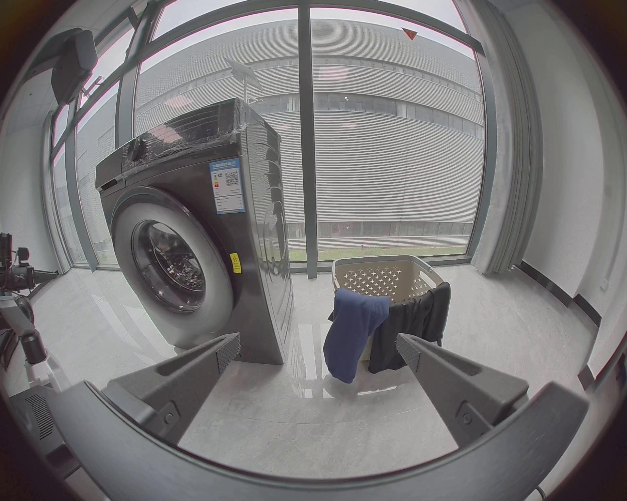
Along the camera's viewing axis, pixel column 314, row 339 is 71 cm out.
Weighing pixel column 408, row 235 against pixel column 282, row 342 for camera distance, the nearer is pixel column 282, row 342.
Measured from the camera, pixel column 383, row 305 is 42 cm away.
Comparing pixel column 317, row 185 and pixel column 243, row 135, the more distant object is pixel column 317, row 185.
From the viewpoint of this photo, pixel column 280, row 213 is 63 cm away.
Taking depth into account, pixel column 282, row 342 and pixel column 314, row 339 are 19 cm apart.
The actual distance between pixel column 408, row 235 and pixel column 280, row 213 is close to 103 cm.
Between pixel column 317, row 185 and pixel column 383, row 305, the distance is 87 cm.
